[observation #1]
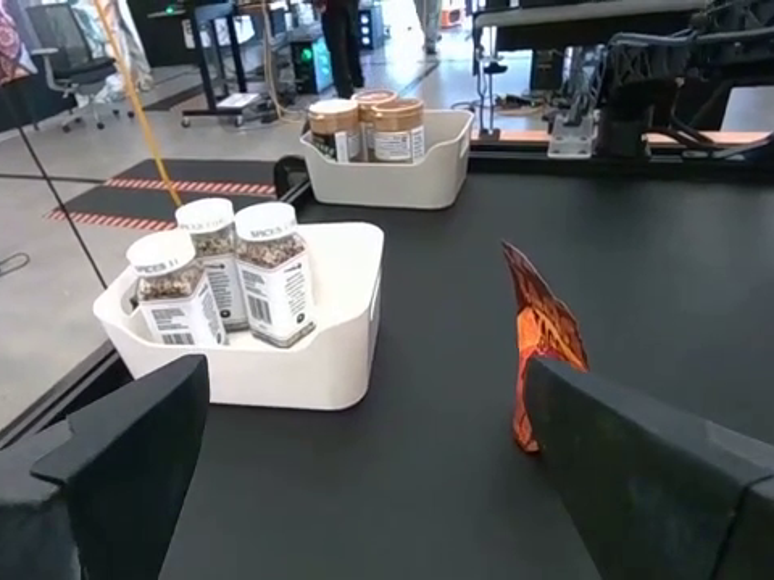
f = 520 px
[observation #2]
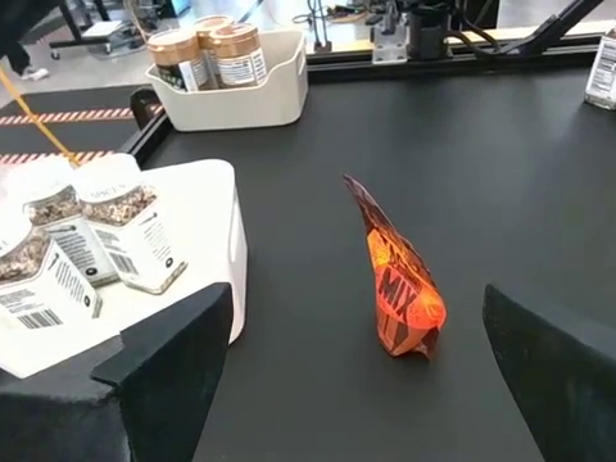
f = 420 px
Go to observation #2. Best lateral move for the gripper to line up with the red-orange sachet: right.
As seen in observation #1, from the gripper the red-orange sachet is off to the right.
